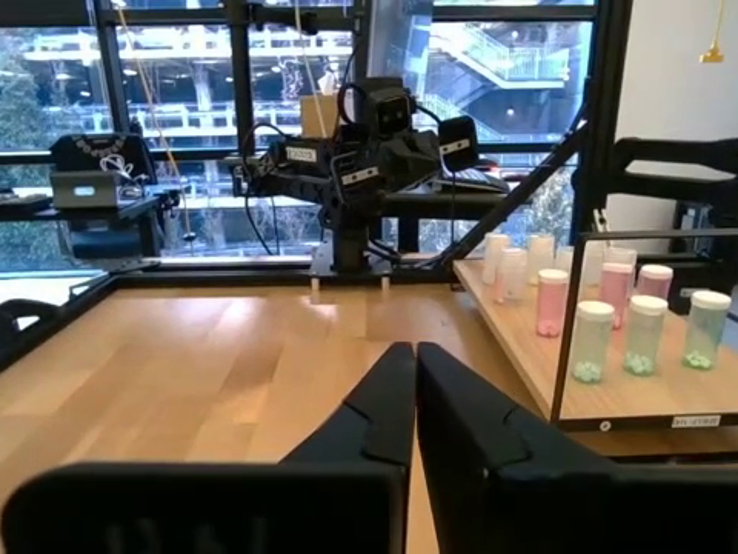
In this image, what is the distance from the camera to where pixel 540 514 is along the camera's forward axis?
0.044 meters

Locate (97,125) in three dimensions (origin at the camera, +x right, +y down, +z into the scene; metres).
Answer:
(-1.772, -0.988, 3.238)

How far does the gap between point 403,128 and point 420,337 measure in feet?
0.836

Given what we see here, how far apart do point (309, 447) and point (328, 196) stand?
2.305ft

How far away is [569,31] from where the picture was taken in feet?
10.833

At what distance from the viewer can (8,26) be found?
3.067 m

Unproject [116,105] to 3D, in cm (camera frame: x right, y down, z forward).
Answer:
(-159.3, -107.9, 312.5)

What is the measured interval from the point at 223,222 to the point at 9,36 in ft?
5.714

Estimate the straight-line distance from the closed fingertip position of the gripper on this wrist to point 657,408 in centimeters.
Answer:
33.1

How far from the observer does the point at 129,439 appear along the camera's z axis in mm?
412

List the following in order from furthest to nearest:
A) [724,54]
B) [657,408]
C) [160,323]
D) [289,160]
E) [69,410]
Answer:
1. [724,54]
2. [289,160]
3. [160,323]
4. [69,410]
5. [657,408]

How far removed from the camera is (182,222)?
2.869 metres

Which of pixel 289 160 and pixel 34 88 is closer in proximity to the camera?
pixel 289 160

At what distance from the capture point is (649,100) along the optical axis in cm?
285.5

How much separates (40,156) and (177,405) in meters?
3.561

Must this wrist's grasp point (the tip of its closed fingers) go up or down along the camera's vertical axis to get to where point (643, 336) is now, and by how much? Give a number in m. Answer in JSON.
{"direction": "down", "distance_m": 0.028}

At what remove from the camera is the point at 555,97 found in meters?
3.401

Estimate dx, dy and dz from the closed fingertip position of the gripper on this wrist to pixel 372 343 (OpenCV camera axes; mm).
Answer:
(-6, 58, 471)

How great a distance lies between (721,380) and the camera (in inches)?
15.48

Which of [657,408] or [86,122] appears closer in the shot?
[657,408]

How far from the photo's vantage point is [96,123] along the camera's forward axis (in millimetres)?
3235

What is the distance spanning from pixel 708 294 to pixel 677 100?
3063 mm

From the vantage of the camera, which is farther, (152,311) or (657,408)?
(152,311)

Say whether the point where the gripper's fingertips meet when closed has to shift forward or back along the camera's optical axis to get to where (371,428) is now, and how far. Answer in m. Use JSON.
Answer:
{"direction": "back", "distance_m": 0.043}

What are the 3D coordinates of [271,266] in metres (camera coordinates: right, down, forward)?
(-0.161, -0.016, 0.823)

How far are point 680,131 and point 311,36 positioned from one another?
8.269 feet

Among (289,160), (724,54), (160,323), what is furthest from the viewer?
(724,54)
